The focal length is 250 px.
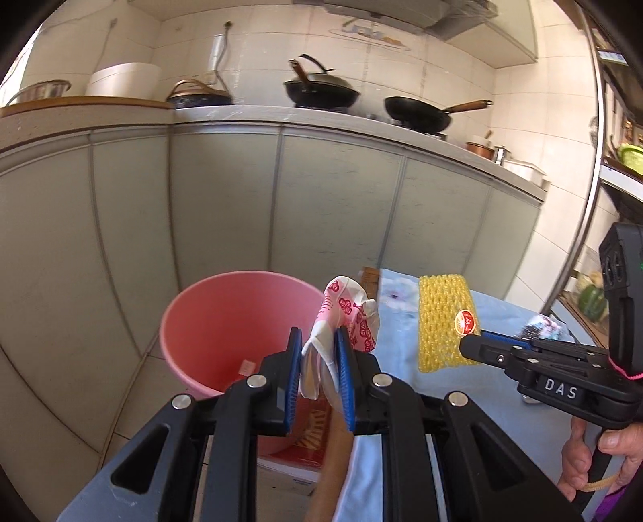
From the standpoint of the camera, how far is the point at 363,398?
74mm

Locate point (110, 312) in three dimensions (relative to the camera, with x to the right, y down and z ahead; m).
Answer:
(-0.532, 0.102, 0.455)

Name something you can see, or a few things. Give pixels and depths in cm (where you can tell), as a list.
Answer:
- net (440, 317)
- pink bucket (225, 313): 36.2 cm

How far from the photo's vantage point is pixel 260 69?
0.94 m

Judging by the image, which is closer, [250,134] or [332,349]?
[332,349]

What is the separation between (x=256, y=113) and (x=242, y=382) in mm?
751

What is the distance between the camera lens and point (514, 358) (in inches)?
4.32

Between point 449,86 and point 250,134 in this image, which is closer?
point 250,134

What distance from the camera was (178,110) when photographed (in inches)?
22.30

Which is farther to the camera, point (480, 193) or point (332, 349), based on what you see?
point (480, 193)

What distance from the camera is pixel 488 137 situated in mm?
980

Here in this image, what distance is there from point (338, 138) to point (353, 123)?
0.229 ft

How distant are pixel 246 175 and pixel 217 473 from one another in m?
0.79

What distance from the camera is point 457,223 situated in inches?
32.37

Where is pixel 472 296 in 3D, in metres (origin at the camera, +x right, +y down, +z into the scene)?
(0.283, 0.045, 0.395)

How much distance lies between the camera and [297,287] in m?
0.36

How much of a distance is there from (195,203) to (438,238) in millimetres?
881

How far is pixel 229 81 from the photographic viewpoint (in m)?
0.96
